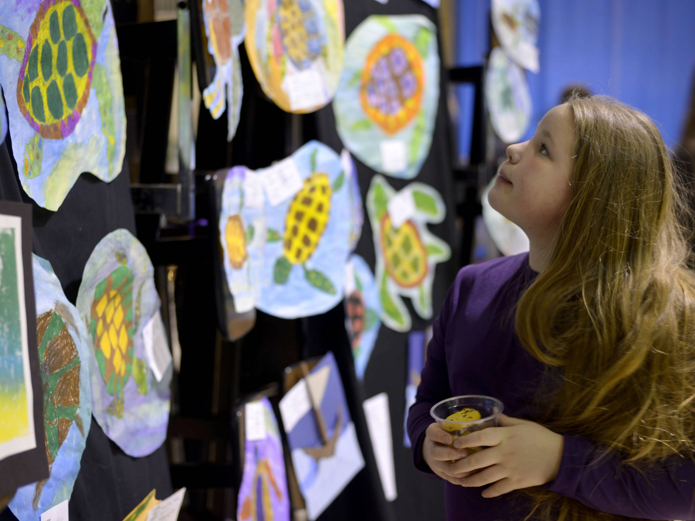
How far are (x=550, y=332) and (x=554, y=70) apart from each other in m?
3.58

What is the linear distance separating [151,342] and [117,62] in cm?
50

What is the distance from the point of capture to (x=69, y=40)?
906 mm

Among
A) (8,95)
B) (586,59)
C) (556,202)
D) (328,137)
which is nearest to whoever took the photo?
(8,95)

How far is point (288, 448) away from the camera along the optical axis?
151 cm

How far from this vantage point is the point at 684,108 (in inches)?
155

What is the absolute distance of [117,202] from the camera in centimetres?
105

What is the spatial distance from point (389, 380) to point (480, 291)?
95 centimetres

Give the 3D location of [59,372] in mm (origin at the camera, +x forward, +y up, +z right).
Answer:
(875, -158, -408)

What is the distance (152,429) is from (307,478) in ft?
1.84

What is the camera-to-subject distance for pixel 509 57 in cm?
255

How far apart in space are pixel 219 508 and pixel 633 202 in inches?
43.6

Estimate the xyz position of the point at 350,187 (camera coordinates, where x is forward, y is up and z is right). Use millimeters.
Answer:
(1750, 206, 7)

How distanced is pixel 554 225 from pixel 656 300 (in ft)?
0.59

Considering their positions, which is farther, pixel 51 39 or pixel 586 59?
pixel 586 59

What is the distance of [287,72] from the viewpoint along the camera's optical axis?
1469 millimetres

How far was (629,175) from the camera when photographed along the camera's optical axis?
90 cm

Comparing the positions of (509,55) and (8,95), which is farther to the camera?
(509,55)

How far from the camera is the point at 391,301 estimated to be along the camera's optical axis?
1.95 meters

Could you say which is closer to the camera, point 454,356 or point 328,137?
point 454,356

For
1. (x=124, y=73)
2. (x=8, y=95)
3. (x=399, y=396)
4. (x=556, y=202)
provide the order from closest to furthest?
(x=8, y=95)
(x=556, y=202)
(x=124, y=73)
(x=399, y=396)

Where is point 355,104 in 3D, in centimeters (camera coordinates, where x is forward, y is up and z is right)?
(176, 44, 2)

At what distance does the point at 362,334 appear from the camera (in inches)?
71.7
